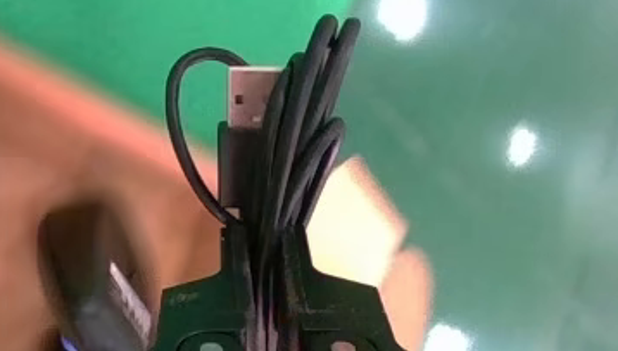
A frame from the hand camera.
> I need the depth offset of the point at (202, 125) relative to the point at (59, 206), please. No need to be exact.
7 cm behind.
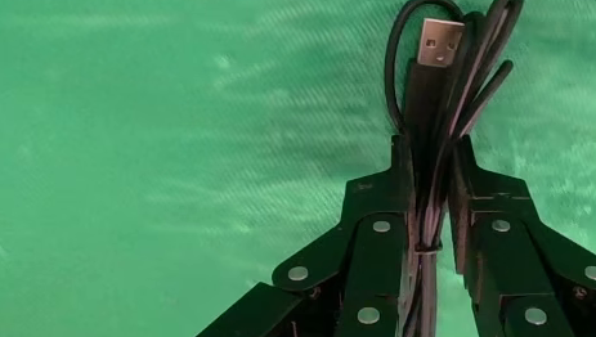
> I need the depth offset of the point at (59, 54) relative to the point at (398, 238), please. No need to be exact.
6 cm behind.
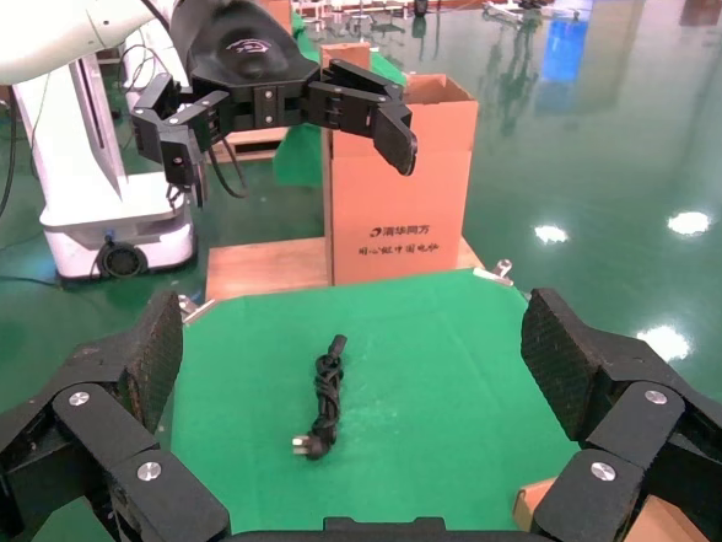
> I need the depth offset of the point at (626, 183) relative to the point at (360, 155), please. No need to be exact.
85 cm behind.
